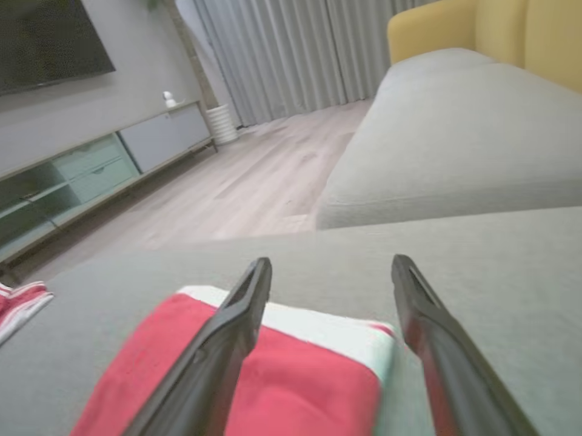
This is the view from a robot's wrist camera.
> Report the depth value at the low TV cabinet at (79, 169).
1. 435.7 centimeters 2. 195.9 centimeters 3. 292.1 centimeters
2
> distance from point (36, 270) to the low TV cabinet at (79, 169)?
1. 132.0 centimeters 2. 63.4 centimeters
2
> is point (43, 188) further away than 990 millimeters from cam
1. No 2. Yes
2
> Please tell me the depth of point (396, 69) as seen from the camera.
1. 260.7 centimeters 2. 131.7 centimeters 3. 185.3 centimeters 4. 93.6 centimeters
3
